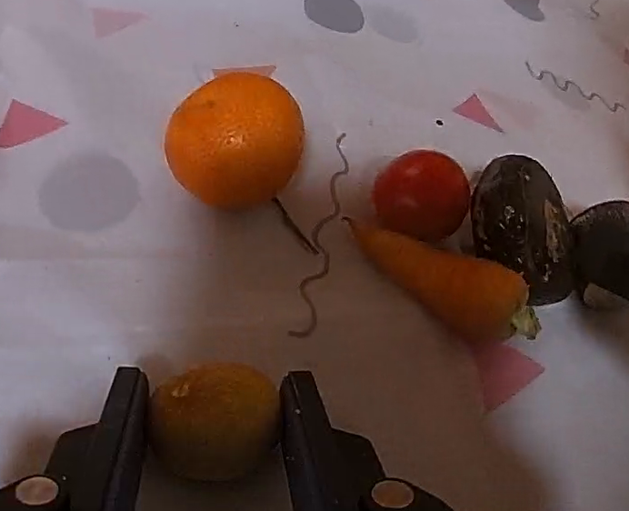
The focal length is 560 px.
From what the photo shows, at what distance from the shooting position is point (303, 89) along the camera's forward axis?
211 mm

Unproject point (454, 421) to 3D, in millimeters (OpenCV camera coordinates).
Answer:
(38, 43, 138)

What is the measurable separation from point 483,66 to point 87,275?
0.703ft

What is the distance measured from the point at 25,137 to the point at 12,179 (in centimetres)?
2.0

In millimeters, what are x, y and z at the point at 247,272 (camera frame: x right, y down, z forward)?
(-18, 5, 151)

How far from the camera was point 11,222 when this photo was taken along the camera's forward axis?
0.456 feet

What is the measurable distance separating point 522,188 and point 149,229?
0.360 ft

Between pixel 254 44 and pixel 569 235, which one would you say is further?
pixel 254 44

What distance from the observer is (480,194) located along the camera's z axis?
160mm

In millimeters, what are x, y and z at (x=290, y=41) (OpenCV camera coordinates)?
(-8, -93, 231)

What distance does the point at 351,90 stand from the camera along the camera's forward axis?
0.219 m

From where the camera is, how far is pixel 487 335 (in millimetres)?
149

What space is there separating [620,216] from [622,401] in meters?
0.058

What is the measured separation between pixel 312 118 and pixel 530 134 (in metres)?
0.105

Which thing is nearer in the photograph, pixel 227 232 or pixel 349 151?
pixel 227 232

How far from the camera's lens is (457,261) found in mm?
153

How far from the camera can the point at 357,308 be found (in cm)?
15.3

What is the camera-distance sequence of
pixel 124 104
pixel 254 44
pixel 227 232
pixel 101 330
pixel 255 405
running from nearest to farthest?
pixel 255 405
pixel 101 330
pixel 227 232
pixel 124 104
pixel 254 44

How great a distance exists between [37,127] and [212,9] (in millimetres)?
108

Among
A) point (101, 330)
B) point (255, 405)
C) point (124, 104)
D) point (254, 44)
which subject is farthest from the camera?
point (254, 44)

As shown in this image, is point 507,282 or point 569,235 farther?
point 569,235

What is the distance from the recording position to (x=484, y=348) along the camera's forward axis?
0.155m

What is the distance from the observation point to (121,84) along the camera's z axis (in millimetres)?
188
